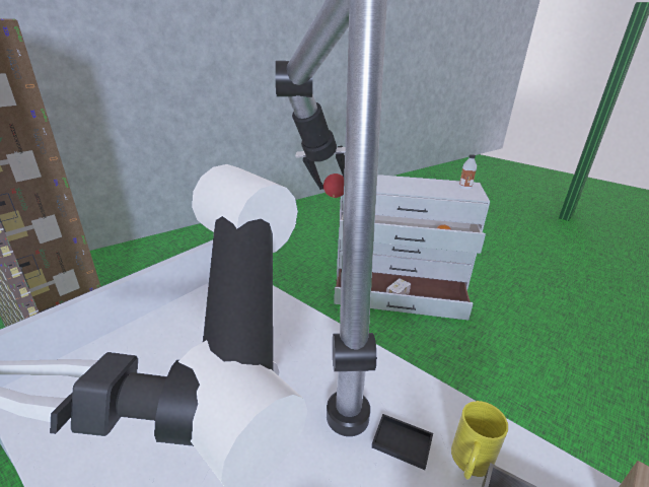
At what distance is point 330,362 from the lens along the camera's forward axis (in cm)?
83.4

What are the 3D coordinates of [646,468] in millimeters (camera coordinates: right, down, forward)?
(471, 329, 565)

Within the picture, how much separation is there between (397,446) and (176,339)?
1.729 ft

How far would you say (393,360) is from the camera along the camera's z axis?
2.769ft

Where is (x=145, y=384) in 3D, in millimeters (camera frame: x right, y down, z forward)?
(-184, 145, 398)

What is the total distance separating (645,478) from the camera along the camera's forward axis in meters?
0.552

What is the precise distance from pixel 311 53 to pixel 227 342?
17.82 inches

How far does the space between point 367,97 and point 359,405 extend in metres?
0.503

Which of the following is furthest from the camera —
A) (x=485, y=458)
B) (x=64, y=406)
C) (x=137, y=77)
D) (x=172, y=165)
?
(x=172, y=165)

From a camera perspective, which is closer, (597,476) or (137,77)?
(597,476)

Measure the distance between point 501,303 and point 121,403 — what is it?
84.05 inches

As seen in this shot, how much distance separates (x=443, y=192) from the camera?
1.975 meters

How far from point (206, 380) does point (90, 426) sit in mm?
116

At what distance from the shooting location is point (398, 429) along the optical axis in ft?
2.282

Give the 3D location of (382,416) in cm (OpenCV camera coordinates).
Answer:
(10.7, 31.7, 70.8)

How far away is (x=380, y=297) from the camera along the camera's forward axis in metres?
2.026

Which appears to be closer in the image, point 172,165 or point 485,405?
point 485,405

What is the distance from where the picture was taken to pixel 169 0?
2.223m

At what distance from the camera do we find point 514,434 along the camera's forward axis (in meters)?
0.697

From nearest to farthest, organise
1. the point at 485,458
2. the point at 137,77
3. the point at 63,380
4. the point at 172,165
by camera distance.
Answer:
the point at 485,458 < the point at 63,380 < the point at 137,77 < the point at 172,165

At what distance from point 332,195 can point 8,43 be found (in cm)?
115.7

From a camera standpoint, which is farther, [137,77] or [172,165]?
[172,165]

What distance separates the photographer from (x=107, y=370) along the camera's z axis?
0.395 metres
